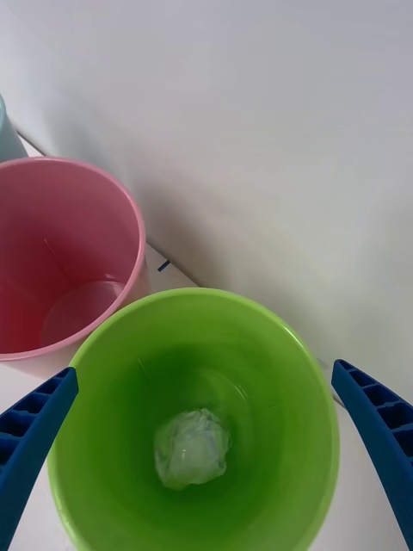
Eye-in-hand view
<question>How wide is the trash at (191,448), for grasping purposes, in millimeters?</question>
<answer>77mm</answer>
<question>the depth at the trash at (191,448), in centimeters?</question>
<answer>32.8cm</answer>
